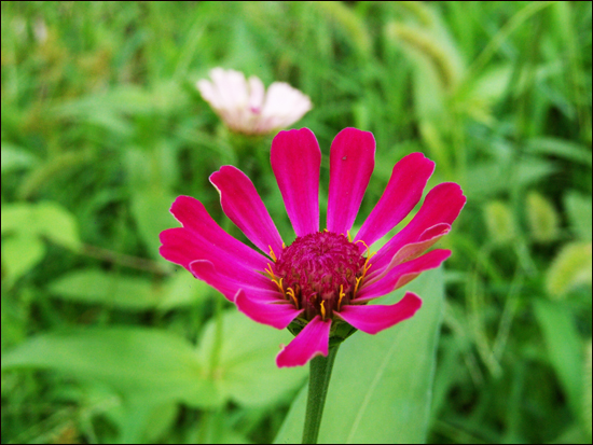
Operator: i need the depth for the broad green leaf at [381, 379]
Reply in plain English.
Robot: The depth is 20 centimetres.
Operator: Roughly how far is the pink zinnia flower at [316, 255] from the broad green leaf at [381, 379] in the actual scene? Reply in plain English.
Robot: I'd say 5 centimetres.
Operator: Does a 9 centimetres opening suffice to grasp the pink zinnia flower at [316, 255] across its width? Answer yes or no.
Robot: Yes
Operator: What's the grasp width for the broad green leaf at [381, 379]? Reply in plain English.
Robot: 3 centimetres or so.
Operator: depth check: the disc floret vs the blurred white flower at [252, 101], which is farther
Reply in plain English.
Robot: The blurred white flower, by depth.
